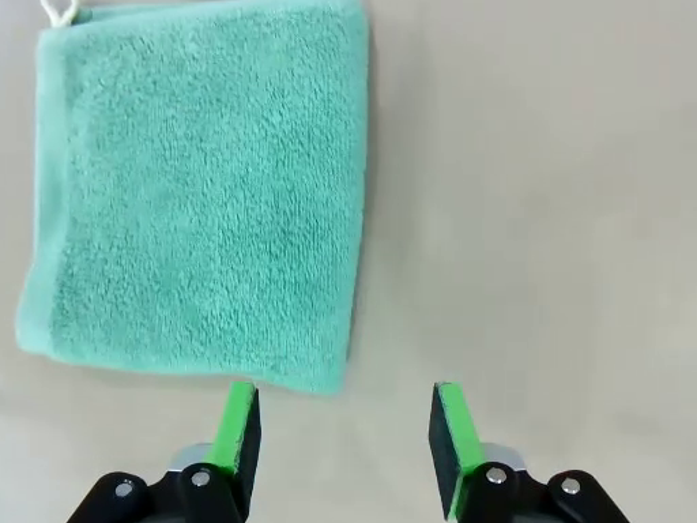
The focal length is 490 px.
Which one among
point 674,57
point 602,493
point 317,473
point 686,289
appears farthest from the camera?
point 317,473

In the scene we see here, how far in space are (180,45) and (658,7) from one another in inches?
9.00

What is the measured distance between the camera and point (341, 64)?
0.199 m

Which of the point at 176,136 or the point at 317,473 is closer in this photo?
the point at 176,136

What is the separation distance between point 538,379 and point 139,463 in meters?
0.245

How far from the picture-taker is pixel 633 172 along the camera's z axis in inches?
8.05

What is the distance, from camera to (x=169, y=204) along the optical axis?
22.2cm

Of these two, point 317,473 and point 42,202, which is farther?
point 317,473

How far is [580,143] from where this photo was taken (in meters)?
0.205

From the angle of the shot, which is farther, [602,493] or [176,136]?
[176,136]

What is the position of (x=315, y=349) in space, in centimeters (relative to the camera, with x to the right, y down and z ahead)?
(-1.6, 4.2, 23.2)

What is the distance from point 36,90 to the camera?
22.5 centimetres

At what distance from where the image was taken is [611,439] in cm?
23.8

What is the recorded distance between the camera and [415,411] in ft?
0.805

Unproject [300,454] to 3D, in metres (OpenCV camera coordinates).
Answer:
(-0.027, 0.107, 0.260)

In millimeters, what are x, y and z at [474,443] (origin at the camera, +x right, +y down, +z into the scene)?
(30, 43, 108)

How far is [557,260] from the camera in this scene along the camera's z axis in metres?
0.219

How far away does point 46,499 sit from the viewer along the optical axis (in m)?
0.305

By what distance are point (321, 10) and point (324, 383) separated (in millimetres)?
173

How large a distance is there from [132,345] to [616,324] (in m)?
0.244

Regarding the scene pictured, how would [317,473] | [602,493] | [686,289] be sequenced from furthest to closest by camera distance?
[317,473] > [686,289] > [602,493]

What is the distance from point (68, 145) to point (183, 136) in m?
0.070

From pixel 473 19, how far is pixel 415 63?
34 millimetres
